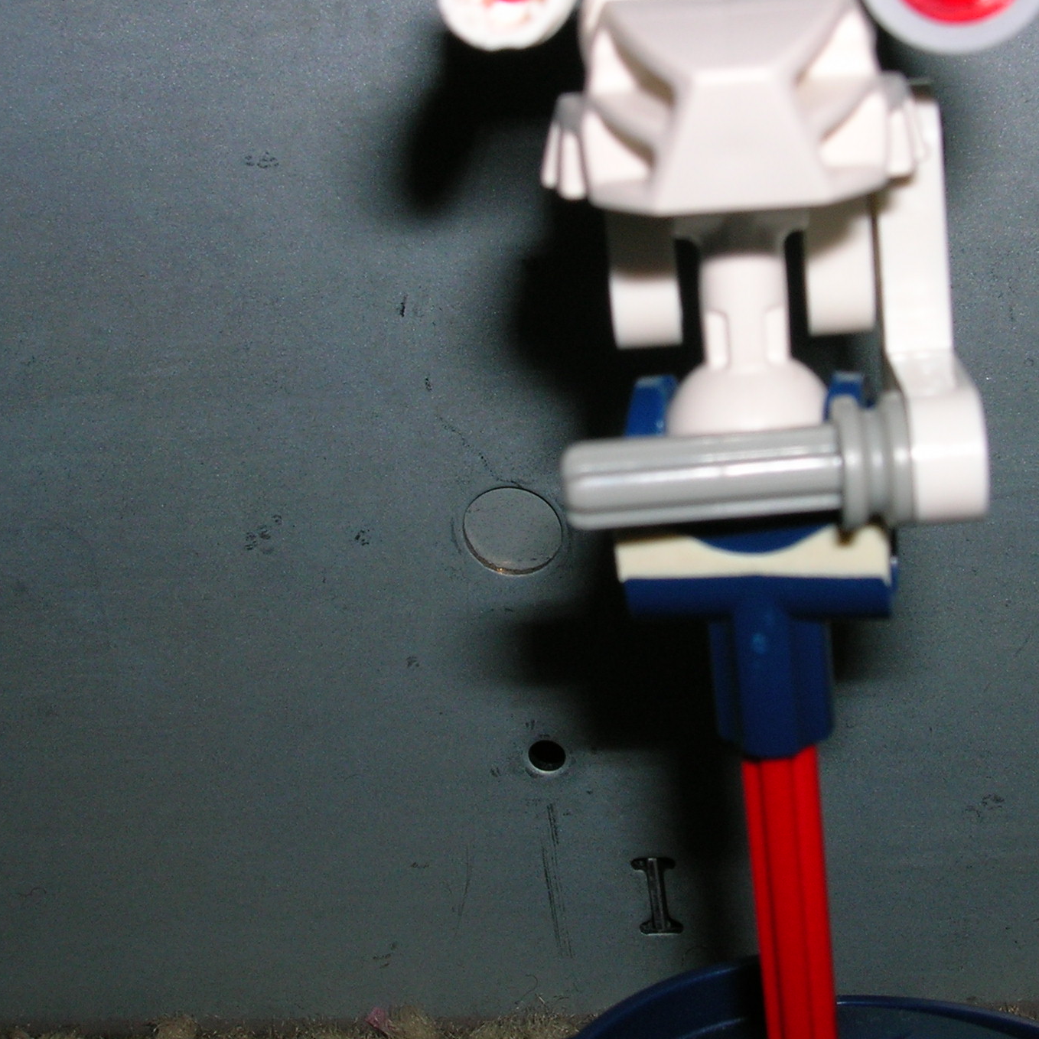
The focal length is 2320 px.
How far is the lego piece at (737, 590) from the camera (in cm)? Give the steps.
Edges: (627, 416), (892, 605)
Physical span ≈ 2.0 cm
Span in pixels = √((892 − 627)² + (605 − 416)²) = 325 px
Depth = focal length × physical span ÷ span in pixels = 2320 × 2.0 ÷ 325 = 14.3 cm
